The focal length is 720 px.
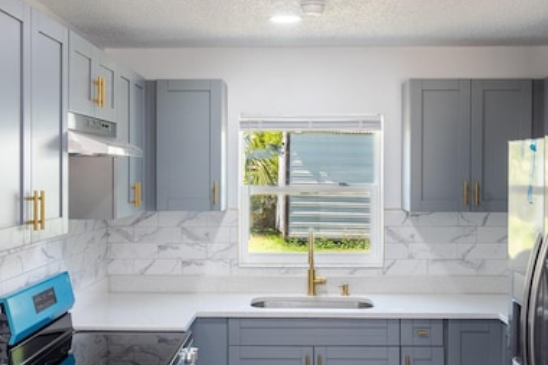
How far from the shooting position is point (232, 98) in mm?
4469

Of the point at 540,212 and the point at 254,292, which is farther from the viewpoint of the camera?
the point at 254,292

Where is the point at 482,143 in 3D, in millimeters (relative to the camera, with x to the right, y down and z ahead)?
(1189, -222, 4148)

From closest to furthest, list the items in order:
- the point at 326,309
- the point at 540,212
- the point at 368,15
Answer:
the point at 540,212, the point at 368,15, the point at 326,309

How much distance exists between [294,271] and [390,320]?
2.67 feet

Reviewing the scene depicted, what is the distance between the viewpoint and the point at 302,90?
447 cm

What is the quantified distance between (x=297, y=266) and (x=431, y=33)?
5.25 feet

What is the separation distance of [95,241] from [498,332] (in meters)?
2.32

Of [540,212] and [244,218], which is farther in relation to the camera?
[244,218]

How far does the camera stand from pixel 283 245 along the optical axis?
458 centimetres

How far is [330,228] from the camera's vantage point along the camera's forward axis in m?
4.58

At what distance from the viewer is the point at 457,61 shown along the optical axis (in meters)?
4.46

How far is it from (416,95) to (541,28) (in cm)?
75

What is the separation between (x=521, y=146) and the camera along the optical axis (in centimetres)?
292

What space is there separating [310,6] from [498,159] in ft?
5.16

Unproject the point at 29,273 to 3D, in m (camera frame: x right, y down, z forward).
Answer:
(-1.10, 0.41, 3.21)

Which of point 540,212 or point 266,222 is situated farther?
point 266,222

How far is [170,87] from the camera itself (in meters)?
4.19

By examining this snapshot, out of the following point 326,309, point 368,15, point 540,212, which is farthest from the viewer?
point 326,309

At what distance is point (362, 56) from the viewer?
4.45 m

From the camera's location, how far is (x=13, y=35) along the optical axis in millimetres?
2173

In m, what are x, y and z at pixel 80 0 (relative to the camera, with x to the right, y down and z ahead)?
(-0.89, -0.83, 3.29)

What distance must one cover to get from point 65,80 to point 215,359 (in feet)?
6.04
